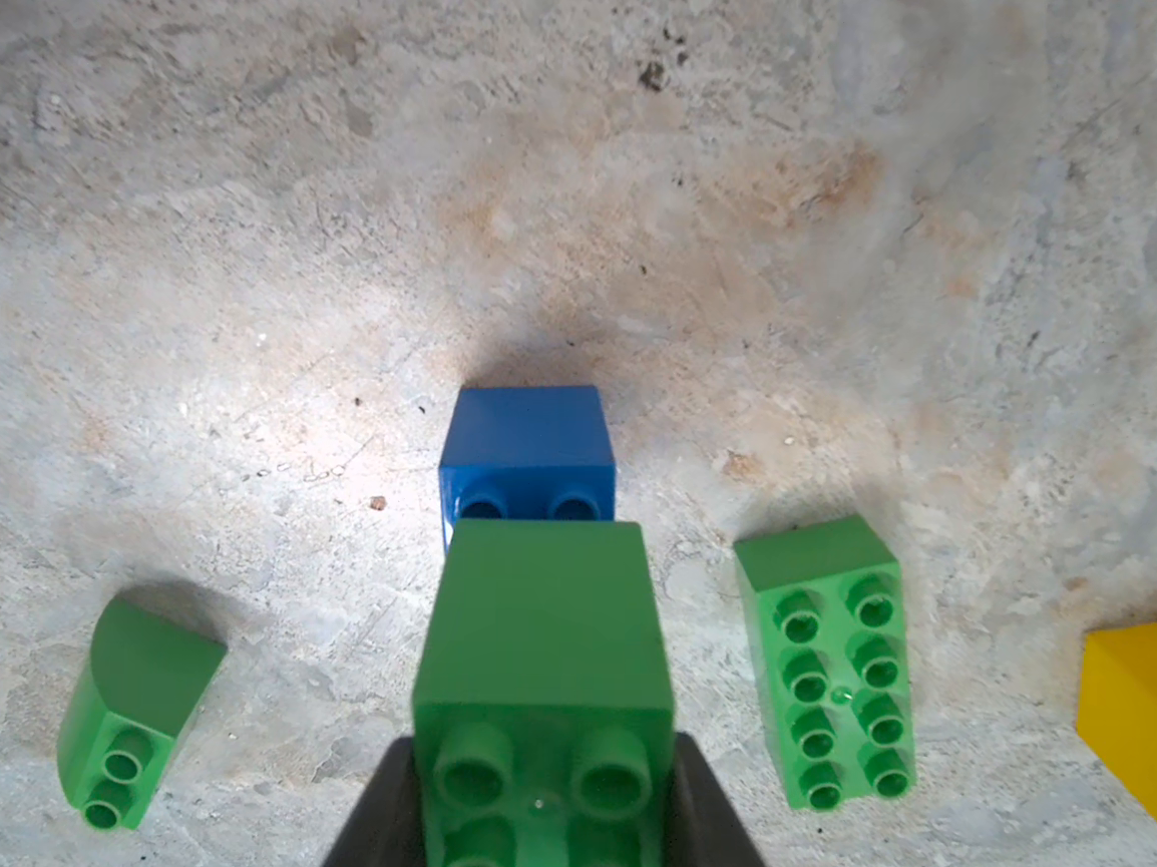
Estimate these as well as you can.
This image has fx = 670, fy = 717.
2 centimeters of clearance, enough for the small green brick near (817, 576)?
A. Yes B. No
B
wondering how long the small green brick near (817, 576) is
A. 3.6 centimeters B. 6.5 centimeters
B
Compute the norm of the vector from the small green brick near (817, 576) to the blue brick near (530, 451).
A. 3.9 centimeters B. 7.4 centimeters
B
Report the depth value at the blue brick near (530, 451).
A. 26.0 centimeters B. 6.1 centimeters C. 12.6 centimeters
C
